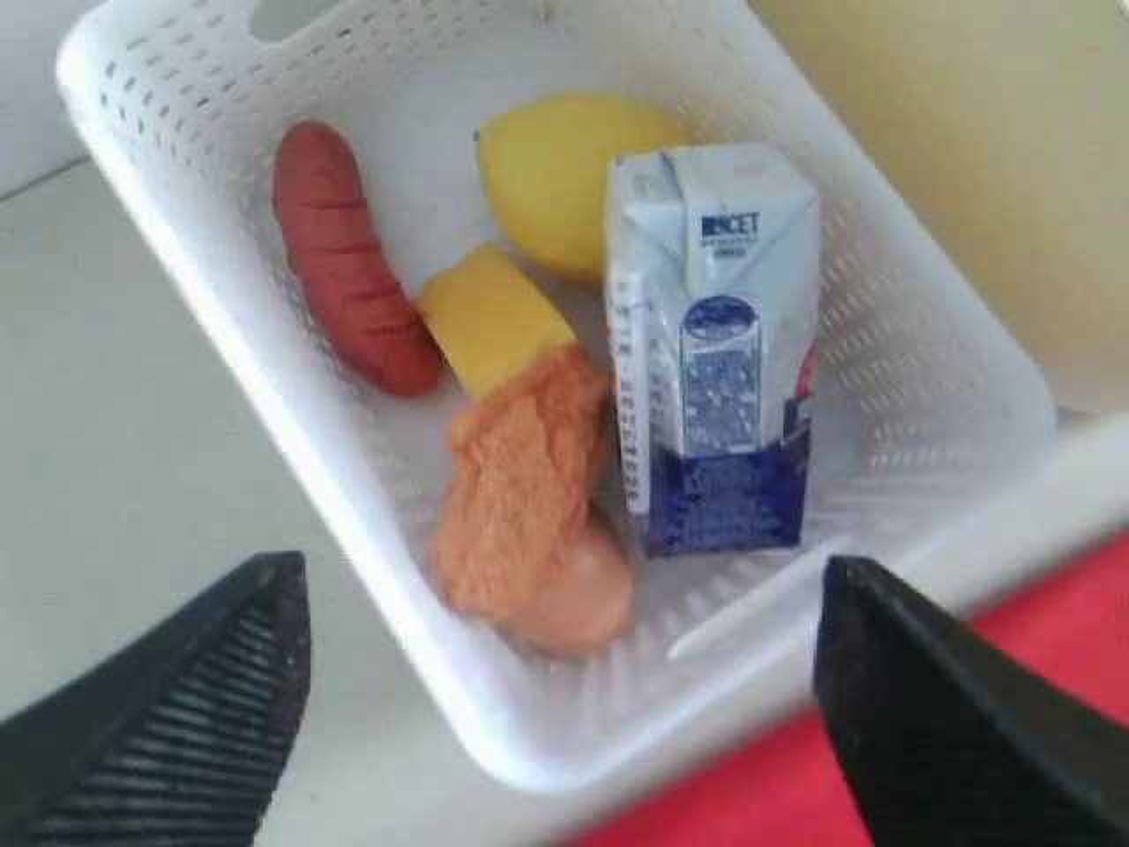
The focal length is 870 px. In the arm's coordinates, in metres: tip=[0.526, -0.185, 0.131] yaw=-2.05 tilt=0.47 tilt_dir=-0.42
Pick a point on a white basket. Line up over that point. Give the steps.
White basket: at (935, 410)
Spot straight below the gripper: (580, 551)
Gap right in the image: about 0.091 m
Gap up in the image: about 0.036 m
Image right, in the arm's axes = (cos(yaw), sin(yaw)) = (cos(-2.05), sin(-2.05)) = (-0.461, -0.887)
Image up, in the arm's axes = (-sin(yaw), cos(yaw)) = (0.887, -0.461)
Move = gap right * image right + gap up * image up = 0.091 * (-0.461, -0.887) + 0.036 * (0.887, -0.461) = (-0.010, -0.097) m
New position = tip + move = (0.526, -0.185) + (-0.010, -0.097) = (0.516, -0.282) m
Length of the move = sqrt((-0.010)^2 + (-0.097)^2) = 0.098 m
Already lined up (within 0.02 m)? 0.098 >= 0.02, so no
